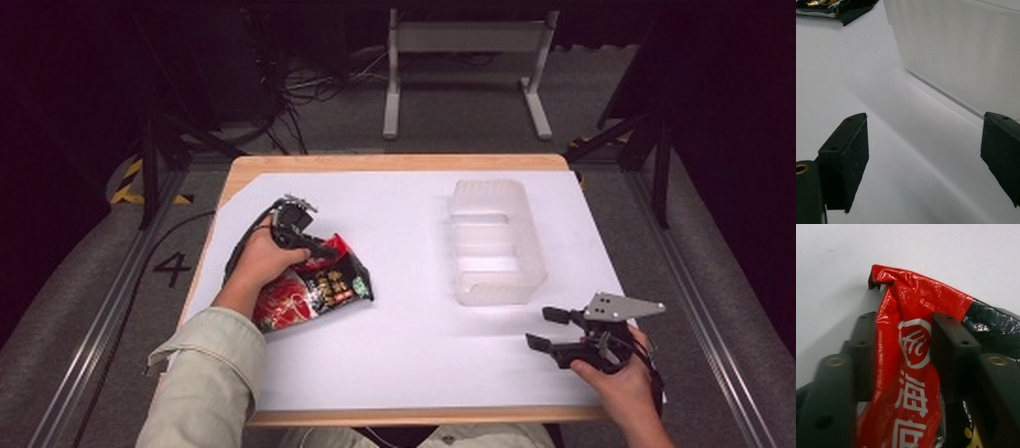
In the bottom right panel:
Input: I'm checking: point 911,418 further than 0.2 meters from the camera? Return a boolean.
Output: false
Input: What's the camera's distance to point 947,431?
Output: 9 centimeters
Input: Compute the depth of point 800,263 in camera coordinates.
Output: 11 centimeters
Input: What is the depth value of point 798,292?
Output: 10 centimeters
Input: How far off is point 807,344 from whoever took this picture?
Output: 10 centimeters
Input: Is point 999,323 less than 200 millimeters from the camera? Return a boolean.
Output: true
